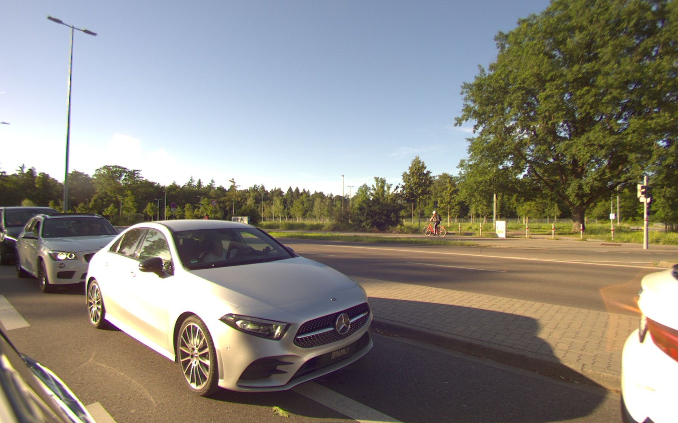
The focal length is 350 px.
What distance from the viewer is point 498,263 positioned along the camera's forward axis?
10.4 meters

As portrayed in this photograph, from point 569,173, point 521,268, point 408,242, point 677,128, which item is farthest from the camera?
point 569,173

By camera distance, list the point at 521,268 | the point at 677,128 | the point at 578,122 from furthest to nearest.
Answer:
1. the point at 578,122
2. the point at 677,128
3. the point at 521,268

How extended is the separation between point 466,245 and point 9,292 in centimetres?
1788

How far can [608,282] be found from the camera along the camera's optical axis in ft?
24.2

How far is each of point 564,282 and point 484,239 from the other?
51.6 feet

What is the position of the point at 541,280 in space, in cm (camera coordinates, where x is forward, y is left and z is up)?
(788, -464, -152)

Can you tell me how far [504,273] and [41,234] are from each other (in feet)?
35.1

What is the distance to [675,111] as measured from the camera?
72.5 feet

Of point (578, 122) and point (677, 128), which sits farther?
point (578, 122)

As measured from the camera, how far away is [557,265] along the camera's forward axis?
10.3 meters

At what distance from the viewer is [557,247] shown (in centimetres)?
1743

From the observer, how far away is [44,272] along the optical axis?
6848mm

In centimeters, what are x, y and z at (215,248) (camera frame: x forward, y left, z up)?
(476, 159, -50)

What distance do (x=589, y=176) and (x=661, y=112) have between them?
6038mm

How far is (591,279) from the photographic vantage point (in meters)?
7.67

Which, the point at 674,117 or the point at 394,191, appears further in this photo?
the point at 394,191

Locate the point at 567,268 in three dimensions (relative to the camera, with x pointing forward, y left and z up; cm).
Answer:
(962, -638, -154)

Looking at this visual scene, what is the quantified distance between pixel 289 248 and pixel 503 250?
14.1 metres

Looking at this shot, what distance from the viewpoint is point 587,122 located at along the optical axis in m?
27.1

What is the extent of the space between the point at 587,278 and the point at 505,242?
43.8 ft

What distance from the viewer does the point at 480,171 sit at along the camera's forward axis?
34.0 metres

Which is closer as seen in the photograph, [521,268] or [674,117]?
[521,268]
